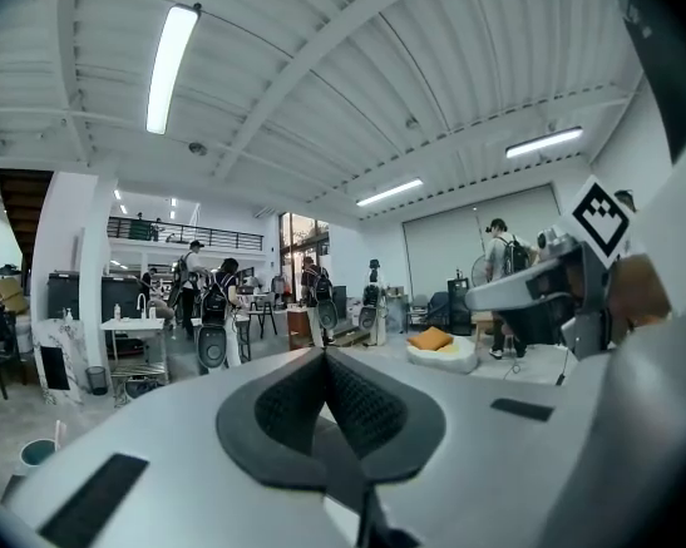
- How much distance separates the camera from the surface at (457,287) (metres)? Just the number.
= 3.252
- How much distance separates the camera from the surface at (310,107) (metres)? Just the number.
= 1.401
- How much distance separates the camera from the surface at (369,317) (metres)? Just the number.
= 3.145
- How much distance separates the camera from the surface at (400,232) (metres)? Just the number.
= 4.484
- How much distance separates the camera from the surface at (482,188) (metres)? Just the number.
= 3.241
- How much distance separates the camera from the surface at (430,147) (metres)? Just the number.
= 2.090
